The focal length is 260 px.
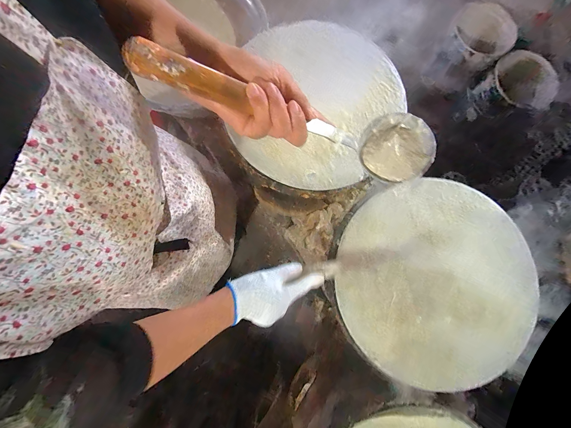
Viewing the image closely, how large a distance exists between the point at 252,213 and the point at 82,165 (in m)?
1.211

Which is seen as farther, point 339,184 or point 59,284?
point 339,184

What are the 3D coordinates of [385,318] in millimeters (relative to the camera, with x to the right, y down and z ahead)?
(188, 197, 495)

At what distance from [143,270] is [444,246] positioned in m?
0.515

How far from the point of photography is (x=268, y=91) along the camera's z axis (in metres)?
0.258

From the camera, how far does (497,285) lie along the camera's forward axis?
481 millimetres

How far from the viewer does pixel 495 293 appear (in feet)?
1.568

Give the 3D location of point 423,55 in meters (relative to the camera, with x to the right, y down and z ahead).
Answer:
(0.815, -0.942, 1.558)

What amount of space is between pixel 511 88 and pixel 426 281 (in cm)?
169.3

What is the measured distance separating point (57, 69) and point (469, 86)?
173.6 centimetres

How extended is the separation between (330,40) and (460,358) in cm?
70.9

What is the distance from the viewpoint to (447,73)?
1435 millimetres

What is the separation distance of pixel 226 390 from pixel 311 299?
0.550 metres

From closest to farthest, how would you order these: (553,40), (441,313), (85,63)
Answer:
(85,63), (441,313), (553,40)

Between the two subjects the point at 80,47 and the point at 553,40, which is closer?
the point at 80,47

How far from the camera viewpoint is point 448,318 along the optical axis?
486 millimetres

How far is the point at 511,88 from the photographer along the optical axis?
1.523 meters

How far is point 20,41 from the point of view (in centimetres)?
18.1

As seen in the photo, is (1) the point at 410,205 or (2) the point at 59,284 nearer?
(2) the point at 59,284

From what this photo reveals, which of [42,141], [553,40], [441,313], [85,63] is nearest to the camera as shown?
[42,141]

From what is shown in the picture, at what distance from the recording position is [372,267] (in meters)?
0.502

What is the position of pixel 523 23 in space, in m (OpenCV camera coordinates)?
(1.239, -0.991, 1.368)

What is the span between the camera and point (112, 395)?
3.738 feet
